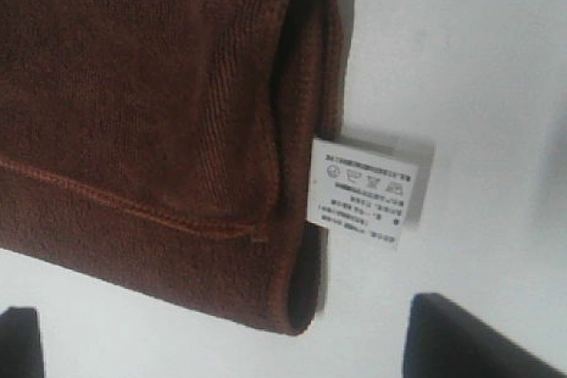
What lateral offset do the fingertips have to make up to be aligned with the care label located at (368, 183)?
4.3 centimeters right, roughly.
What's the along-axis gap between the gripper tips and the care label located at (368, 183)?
Close to 5.7 centimeters.
